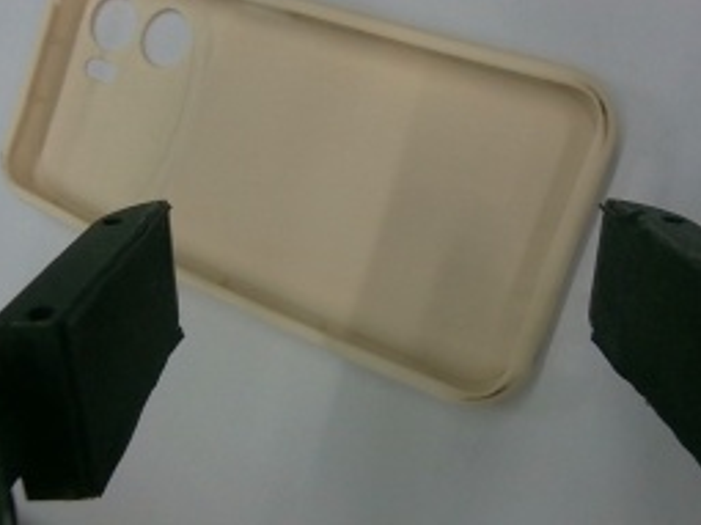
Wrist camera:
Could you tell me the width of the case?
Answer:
approximately 0.084 metres
